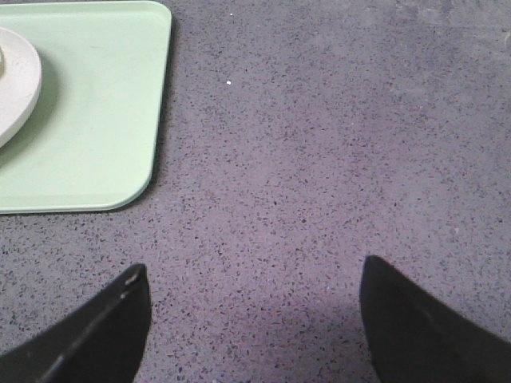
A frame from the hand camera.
Relative to the fingertips, is the pale green tray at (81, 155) or the speckled off-white plate at (20, 63) nearer?
Answer:
The answer is the pale green tray.
